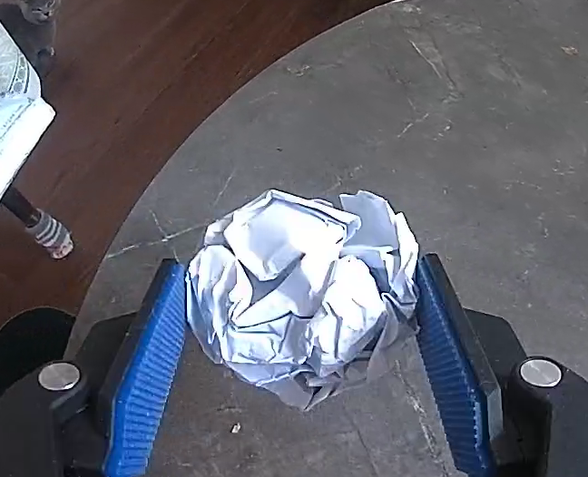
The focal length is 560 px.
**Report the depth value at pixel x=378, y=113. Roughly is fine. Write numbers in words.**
Two hundred thirty-six millimetres

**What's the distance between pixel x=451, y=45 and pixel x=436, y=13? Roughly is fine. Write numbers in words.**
Thirty-one millimetres

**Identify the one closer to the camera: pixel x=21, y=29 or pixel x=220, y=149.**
Pixel x=220, y=149

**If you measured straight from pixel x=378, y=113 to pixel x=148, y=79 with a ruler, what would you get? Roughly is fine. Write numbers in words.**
One thousand twenty-nine millimetres

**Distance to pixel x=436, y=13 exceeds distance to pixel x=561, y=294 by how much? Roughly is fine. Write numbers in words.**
One hundred three millimetres

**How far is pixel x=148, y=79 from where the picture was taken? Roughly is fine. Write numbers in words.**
One thousand one hundred fifty-six millimetres

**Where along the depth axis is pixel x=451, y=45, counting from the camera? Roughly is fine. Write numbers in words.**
Two hundred fifty-eight millimetres

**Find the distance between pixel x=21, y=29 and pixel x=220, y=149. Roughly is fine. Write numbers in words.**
One thousand one hundred eighty-one millimetres

